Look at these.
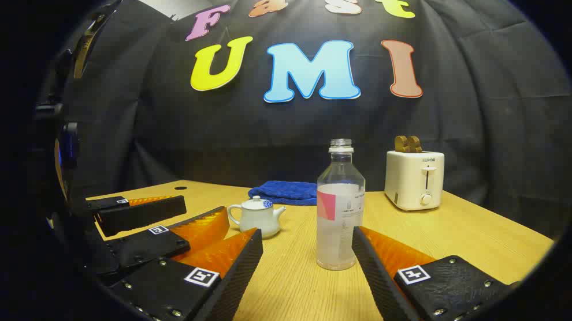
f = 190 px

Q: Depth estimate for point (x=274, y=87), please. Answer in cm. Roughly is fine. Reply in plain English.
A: The depth is 62 cm.
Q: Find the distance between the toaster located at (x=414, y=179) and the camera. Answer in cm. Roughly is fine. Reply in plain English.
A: Looks like 34 cm.
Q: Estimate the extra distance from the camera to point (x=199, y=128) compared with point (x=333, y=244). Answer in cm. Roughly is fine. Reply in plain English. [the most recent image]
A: Something like 55 cm.
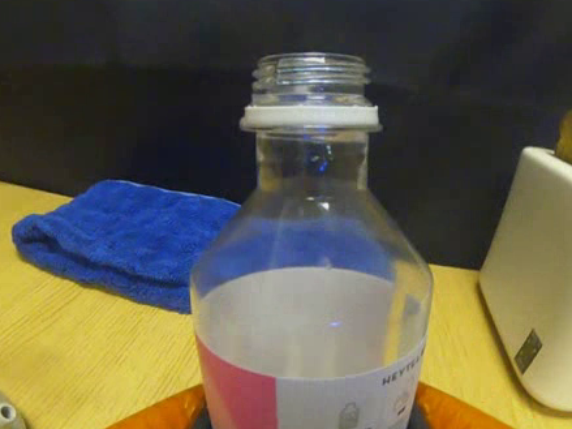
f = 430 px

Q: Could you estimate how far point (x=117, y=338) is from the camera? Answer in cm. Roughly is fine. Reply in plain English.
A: Roughly 25 cm from the viewpoint.
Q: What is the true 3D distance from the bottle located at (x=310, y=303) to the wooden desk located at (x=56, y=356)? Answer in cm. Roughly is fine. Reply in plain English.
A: They're about 22 cm apart.
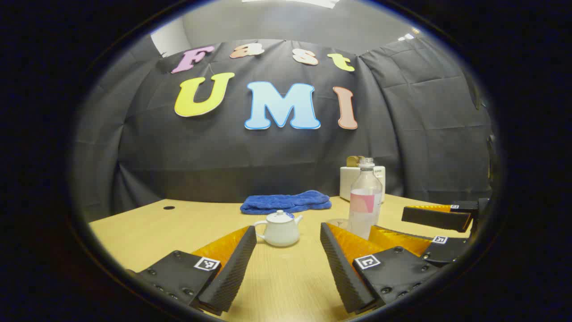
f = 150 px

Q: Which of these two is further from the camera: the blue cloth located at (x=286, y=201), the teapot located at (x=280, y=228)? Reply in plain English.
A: My answer is the blue cloth.
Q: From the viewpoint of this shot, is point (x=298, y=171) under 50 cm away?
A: No.
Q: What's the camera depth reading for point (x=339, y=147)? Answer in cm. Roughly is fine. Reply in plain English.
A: About 72 cm.
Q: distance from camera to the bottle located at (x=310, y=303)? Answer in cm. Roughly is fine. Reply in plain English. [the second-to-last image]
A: Maybe 8 cm.
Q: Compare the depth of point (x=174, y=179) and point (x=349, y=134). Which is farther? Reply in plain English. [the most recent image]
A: Point (x=349, y=134) is farther.
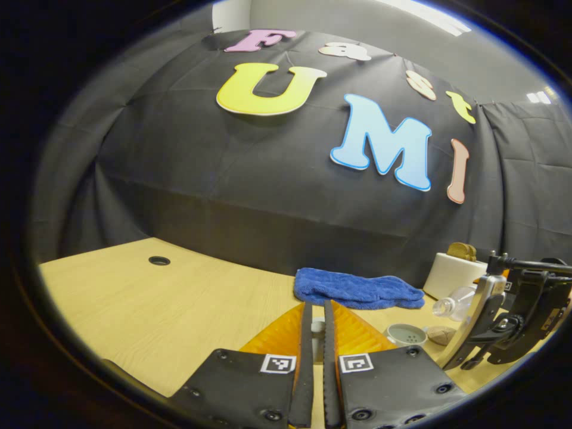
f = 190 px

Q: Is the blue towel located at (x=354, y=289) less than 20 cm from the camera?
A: No.
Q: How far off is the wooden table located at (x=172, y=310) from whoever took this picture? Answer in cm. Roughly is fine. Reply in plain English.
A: Depth: 23 cm.
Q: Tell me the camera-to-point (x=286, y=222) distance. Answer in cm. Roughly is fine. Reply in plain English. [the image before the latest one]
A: Roughly 27 cm.
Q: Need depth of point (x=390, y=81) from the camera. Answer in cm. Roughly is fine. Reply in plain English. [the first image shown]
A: It's roughly 53 cm from the lens.
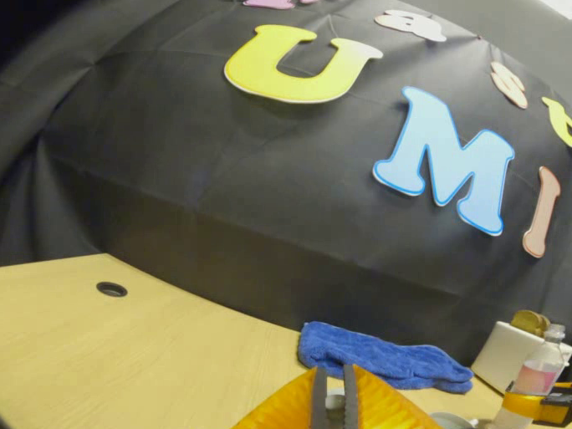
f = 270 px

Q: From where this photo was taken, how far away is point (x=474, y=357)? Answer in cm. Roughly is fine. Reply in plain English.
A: Looks like 48 cm.
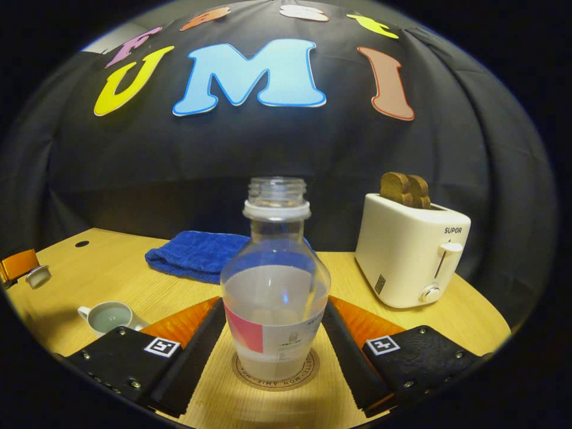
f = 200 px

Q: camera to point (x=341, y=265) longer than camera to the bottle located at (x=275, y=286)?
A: Yes.
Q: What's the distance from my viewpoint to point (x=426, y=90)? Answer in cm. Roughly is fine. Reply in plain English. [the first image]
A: 49 cm from the camera.
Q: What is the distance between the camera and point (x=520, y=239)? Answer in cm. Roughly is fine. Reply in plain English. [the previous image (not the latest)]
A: Estimated at 52 cm.
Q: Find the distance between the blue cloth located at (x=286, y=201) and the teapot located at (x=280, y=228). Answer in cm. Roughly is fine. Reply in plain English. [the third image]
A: Straight line: 29 cm.
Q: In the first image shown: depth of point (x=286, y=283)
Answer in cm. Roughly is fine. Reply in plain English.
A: It's about 17 cm away.
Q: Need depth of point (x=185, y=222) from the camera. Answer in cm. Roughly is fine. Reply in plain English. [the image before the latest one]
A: It's roughly 54 cm from the lens.
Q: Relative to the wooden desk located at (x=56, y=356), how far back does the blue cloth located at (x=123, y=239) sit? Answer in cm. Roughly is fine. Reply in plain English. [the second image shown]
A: 10 cm farther.
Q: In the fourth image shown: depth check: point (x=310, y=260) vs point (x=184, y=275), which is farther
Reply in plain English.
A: I think point (x=310, y=260).
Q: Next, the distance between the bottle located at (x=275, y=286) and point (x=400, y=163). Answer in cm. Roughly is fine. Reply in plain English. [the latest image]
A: About 43 cm, straight-line.
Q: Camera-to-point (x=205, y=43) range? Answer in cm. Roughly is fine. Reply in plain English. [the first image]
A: Maybe 73 cm.
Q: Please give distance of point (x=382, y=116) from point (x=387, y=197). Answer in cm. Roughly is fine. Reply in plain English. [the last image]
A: It's about 24 cm.
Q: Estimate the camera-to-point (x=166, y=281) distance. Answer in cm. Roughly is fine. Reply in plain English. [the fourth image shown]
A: Maybe 32 cm.
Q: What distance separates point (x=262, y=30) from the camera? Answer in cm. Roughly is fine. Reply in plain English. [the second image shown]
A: It's 34 cm away.
